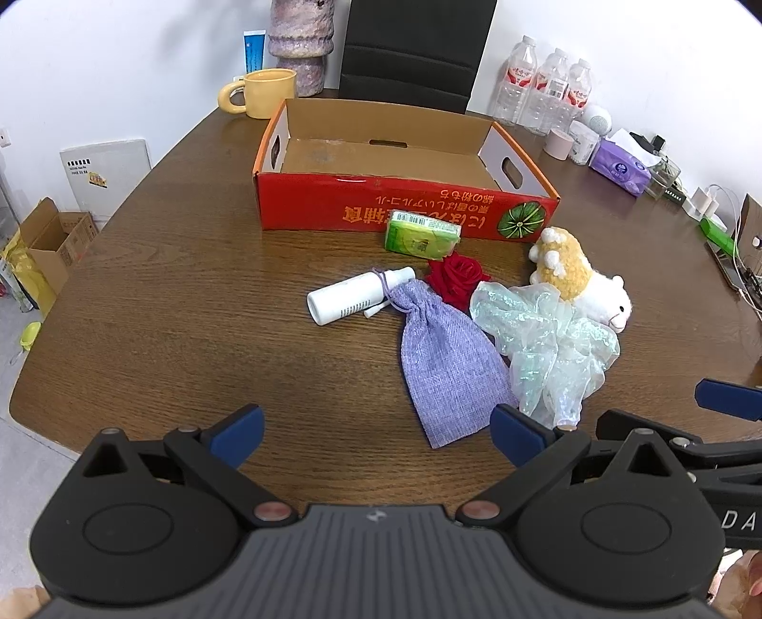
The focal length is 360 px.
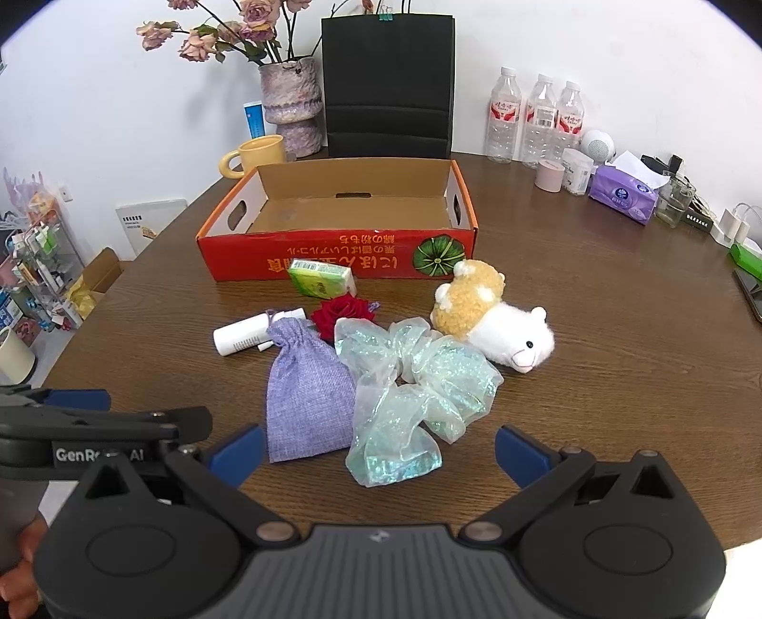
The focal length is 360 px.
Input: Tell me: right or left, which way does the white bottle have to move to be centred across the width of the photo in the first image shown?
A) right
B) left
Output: B
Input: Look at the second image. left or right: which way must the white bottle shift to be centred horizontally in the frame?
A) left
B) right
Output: A
